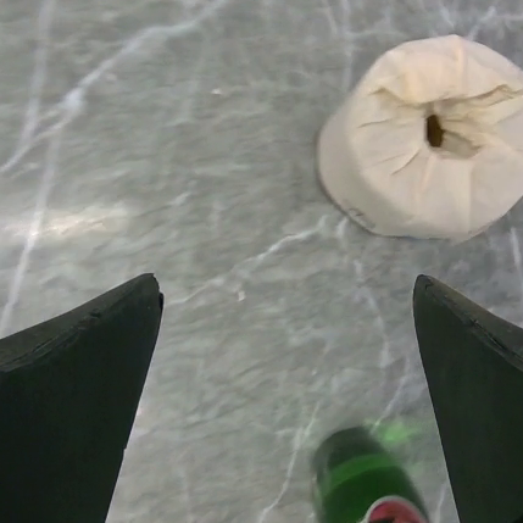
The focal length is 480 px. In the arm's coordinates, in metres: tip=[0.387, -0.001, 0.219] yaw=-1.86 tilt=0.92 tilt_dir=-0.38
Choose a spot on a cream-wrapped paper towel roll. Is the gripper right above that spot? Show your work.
Cream-wrapped paper towel roll: at (465, 144)
Spot straight below the gripper: (265, 262)
Gap right in the image ≈ 0.111 m
Gap up in the image ≈ 0.071 m
Image right, in the arm's axes = (cos(yaw), sin(yaw)) = (cos(-1.86), sin(-1.86)) = (-0.285, -0.958)
Image up, in the arm's axes = (-sin(yaw), cos(yaw)) = (0.958, -0.285)
Move = gap right * image right + gap up * image up = 0.111 * (-0.285, -0.958) + 0.071 * (0.958, -0.285) = (0.036, -0.127) m
New position = tip + move = (0.387, -0.001) + (0.036, -0.127) = (0.423, -0.128) m
Length of the move = sqrt(0.036^2 + (-0.127)^2) = 0.132 m
Lined up (within 0.02 m)? 0.132 >= 0.02, so no
